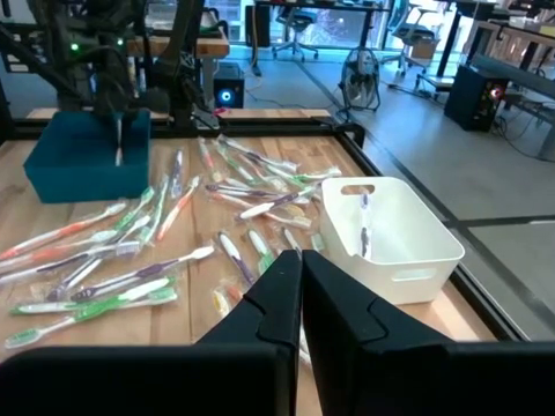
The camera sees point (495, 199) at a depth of 93.6 in.
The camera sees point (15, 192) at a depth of 24.1 in.
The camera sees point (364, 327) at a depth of 2.5 in.
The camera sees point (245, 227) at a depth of 23.1 in.
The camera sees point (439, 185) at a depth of 97.5 in.
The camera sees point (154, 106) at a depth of 26.4 in.
